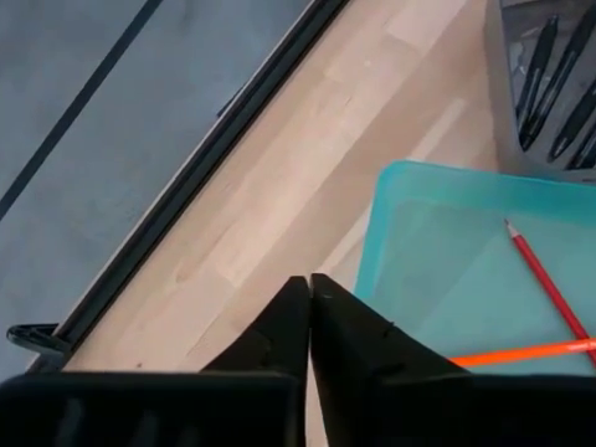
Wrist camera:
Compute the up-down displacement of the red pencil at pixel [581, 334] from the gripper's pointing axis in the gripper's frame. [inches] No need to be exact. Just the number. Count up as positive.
-5
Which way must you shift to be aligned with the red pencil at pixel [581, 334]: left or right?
right
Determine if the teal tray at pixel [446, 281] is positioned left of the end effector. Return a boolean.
false
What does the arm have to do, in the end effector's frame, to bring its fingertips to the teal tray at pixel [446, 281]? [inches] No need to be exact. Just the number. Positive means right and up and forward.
5, -4, 8
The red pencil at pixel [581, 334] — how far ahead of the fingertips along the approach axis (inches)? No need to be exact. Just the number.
6
